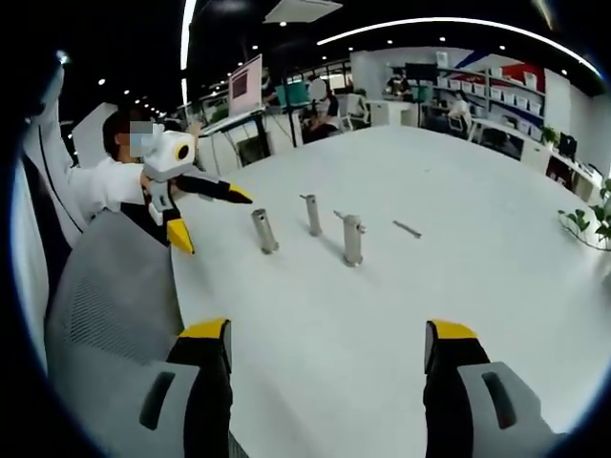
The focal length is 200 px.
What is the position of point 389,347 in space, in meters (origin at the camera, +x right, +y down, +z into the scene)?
(0.068, 0.109, 0.160)

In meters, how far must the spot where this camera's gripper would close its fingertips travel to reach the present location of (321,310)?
0.082

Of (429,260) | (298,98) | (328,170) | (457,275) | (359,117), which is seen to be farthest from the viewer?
(359,117)

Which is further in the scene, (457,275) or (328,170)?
(328,170)

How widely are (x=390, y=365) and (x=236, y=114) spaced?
3.385 ft

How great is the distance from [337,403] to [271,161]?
2.137 ft

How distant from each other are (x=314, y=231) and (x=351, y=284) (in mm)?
105

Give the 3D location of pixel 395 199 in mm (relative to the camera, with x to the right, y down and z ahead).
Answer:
(145, -62, 355)

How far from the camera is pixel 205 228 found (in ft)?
1.198

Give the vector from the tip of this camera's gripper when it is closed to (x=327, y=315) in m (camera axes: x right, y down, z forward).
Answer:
(0.007, 0.024, 0.074)

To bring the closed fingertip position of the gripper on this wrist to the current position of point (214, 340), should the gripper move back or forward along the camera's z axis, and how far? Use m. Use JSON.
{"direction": "back", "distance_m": 0.060}

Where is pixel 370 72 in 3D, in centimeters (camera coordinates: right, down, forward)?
(144.6, -438.7, 406.5)

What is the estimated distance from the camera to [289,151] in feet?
2.286

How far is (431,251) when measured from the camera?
24.5 centimetres

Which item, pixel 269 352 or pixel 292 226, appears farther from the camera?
pixel 292 226

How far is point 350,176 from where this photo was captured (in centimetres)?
45.5

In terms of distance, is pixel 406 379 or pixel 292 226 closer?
pixel 406 379

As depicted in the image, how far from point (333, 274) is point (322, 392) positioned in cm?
13.9

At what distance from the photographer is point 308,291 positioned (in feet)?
0.744

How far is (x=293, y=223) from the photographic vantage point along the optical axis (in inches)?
13.14

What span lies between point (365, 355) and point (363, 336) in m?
0.021

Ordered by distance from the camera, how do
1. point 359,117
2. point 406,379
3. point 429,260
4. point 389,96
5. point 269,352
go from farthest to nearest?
point 389,96 > point 359,117 > point 429,260 > point 269,352 > point 406,379

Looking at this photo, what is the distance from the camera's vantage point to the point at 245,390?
0.138m

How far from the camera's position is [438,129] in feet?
10.218

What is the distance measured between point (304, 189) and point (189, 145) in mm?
255

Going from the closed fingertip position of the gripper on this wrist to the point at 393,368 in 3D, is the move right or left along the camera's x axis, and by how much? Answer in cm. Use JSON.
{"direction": "right", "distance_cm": 6.5}

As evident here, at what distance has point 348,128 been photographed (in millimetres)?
2384
